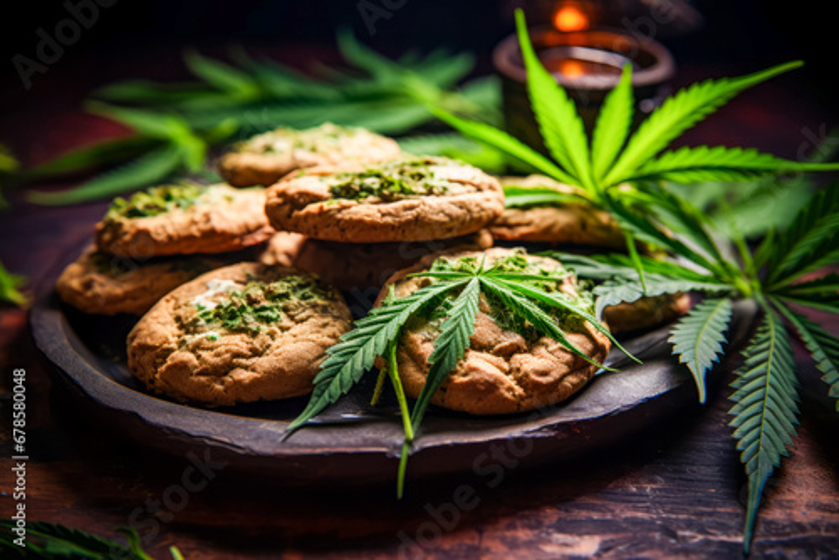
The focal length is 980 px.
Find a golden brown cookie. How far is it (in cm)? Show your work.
Position in the image: (386, 202)
Opposite edges: (265, 207), (502, 197)
Size in pixels = √((502 - 265)² + (207 - 197)²) = 237 px
Actual size ≈ 8.9 cm
Depth = focal length · actual size / size in pixels = 980 · 8.9 / 237 = 36.8 cm
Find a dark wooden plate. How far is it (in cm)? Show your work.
Position in the image: (353, 418)
Opposite edges: (61, 378), (695, 398)
Size in pixels = √((695 - 61)² + (398 - 378)²) = 634 px
Actual size ≈ 21.6 cm
Depth = focal length · actual size / size in pixels = 980 · 21.6 / 634 = 33.4 cm
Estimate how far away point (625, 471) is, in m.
0.346
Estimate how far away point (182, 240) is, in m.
0.383
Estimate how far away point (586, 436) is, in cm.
33.7
